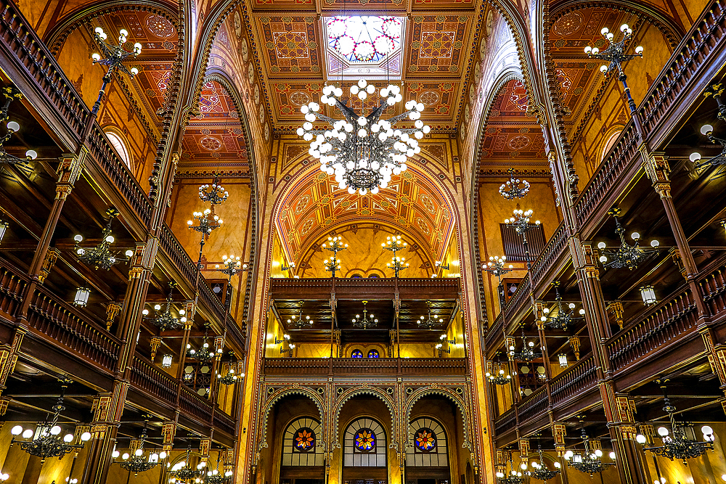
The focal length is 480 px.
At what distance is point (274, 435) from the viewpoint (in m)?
24.7

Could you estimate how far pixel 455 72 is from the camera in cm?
2158

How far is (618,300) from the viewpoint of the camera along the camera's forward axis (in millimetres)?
13523

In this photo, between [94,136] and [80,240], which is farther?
[80,240]

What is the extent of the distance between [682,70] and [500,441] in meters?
14.5

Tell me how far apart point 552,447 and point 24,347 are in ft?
59.1

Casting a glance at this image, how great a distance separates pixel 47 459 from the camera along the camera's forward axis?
650 inches

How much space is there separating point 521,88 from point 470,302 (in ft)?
30.5

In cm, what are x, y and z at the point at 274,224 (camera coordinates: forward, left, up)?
(2327, 427, 84)

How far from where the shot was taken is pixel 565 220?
12.1 meters

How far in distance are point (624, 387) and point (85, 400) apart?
12.1 meters

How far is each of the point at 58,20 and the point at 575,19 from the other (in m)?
16.7

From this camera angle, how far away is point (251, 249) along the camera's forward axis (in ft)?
72.3

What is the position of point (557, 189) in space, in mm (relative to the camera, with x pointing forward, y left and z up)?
(12484, -5060, 1357)

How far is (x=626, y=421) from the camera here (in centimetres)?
950

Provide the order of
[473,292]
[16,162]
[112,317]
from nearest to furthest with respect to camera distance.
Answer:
[16,162] < [112,317] < [473,292]

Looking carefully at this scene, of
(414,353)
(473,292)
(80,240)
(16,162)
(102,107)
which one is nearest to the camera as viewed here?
(16,162)

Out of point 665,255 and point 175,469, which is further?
point 175,469

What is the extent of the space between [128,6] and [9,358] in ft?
40.2

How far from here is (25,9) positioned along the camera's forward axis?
1288cm

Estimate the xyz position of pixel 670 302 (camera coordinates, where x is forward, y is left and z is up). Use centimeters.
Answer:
(838, -535, -105)

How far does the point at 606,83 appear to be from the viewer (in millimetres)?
18375

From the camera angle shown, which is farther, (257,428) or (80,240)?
(257,428)
